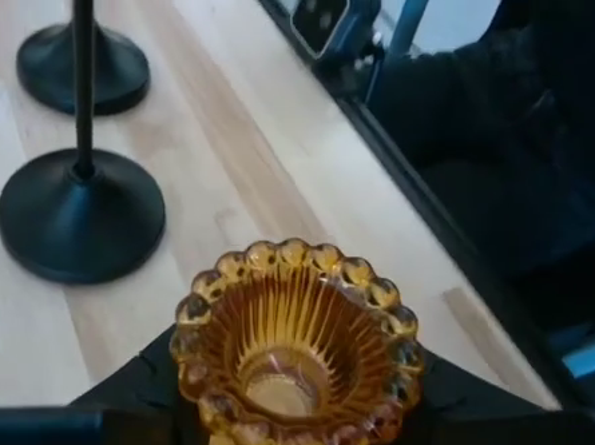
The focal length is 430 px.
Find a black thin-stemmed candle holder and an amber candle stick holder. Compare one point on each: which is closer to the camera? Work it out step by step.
Black thin-stemmed candle holder: at (80, 213), depth ≈ 17.8 cm
Amber candle stick holder: at (294, 346), depth ≈ 8.3 cm
Comparison: 8.3 < 17.8
Closer to the camera: amber candle stick holder
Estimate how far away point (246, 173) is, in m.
0.252
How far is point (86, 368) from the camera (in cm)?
16.3
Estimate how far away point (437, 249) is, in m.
0.257
